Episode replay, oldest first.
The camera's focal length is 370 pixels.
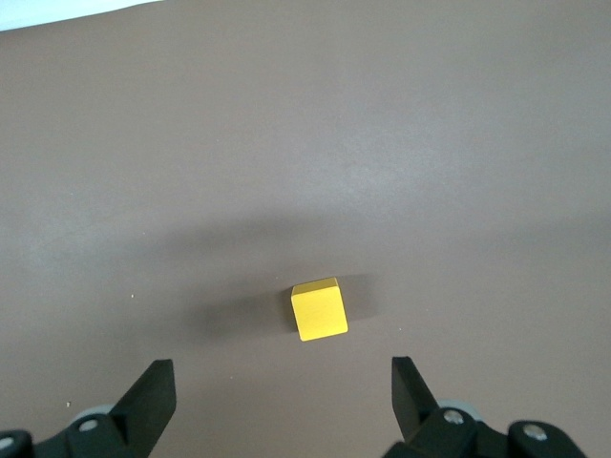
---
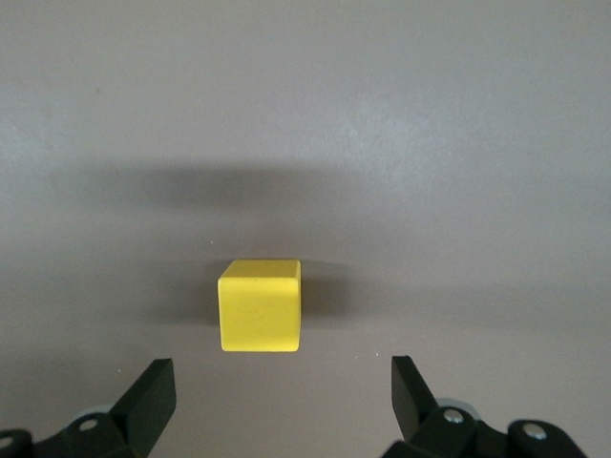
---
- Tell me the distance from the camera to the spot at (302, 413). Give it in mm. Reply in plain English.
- Somewhere near 300 mm.
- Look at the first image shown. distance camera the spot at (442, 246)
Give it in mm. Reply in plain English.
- 419 mm, roughly.
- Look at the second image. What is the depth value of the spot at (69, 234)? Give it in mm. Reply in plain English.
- I'd say 277 mm.
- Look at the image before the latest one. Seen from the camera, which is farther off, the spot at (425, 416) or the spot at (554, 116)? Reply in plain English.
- My answer is the spot at (554, 116).
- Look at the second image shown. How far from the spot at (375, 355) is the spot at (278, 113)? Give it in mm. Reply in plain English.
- roughly 199 mm
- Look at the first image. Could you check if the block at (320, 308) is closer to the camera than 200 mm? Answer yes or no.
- No
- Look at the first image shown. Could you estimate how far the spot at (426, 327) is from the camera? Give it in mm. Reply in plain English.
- 427 mm, roughly.
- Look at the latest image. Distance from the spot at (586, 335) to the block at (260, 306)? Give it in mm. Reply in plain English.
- Around 256 mm.
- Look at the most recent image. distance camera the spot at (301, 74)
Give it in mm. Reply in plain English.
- Roughly 256 mm from the viewpoint.
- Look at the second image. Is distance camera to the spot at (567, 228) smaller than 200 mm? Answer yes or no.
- No
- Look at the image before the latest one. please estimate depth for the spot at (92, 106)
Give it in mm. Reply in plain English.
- Roughly 411 mm from the viewpoint.
